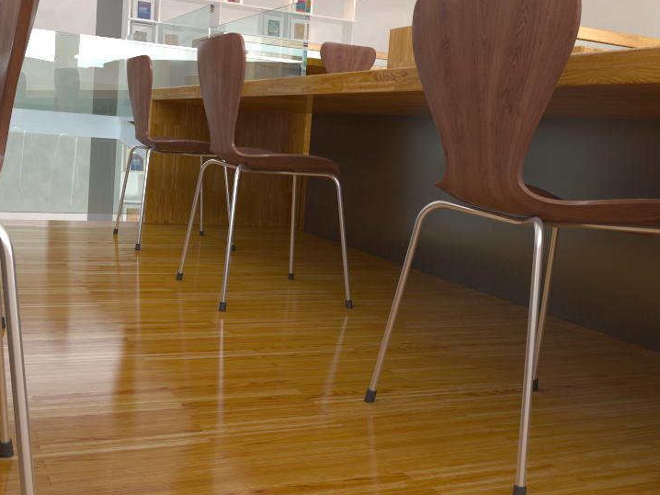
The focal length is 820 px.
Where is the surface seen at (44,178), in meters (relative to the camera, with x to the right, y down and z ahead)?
(-1.23, -0.30, 3.49)

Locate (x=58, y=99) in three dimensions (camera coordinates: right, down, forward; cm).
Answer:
(-116, -63, 347)

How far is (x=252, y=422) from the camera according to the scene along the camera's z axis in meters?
1.28

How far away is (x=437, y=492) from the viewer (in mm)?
1084

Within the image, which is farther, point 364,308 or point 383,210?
point 383,210

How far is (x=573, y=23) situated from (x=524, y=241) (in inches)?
57.9

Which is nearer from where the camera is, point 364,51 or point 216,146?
point 216,146

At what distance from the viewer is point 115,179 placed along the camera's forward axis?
12.0ft

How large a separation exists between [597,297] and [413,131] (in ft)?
3.55

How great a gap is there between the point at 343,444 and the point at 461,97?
55cm

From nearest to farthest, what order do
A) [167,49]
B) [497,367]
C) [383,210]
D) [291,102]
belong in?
[497,367] → [291,102] → [383,210] → [167,49]

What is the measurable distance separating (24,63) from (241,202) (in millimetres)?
1135

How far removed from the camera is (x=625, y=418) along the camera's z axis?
1.46 meters

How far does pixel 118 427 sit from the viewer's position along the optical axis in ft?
3.99

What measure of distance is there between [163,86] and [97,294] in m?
1.79

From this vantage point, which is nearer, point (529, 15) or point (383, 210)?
point (529, 15)

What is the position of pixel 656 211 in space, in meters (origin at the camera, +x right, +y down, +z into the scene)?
(0.45, -0.05, 1.14)

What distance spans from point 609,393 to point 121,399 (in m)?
0.93

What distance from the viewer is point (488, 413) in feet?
4.67

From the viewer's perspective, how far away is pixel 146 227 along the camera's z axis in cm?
355

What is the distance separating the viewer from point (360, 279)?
8.79 ft

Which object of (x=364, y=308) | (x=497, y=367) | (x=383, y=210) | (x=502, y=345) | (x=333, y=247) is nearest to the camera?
(x=497, y=367)

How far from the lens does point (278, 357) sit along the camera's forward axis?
5.47ft
